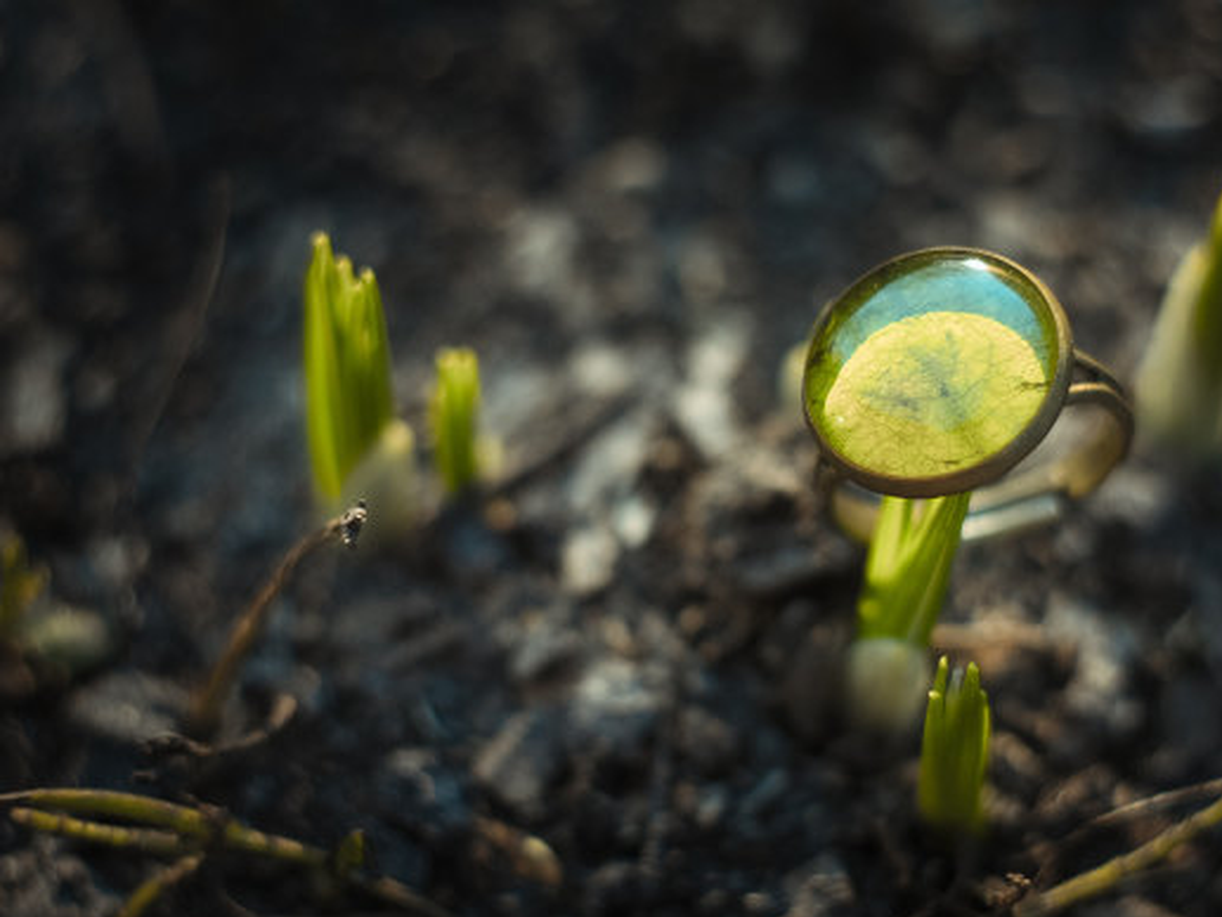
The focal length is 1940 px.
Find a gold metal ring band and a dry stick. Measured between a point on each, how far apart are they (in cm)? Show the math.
Gold metal ring band: pixel (1029, 485), depth ≈ 14.4 cm
Dry stick: pixel (1183, 828), depth ≈ 13.5 cm
Gap in the image plane ≈ 2.5 cm
Depth gap = 14.4 − 13.5 = 0.9 cm
Distance = √(gap in the image plane² + depth gap²) = √(2.5² + 0.9²) = 2.7 cm
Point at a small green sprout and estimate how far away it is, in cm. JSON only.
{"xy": [1204, 327], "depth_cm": 14.6}
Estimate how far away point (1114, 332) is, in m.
0.164
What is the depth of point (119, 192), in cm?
16.7
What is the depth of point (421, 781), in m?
0.138
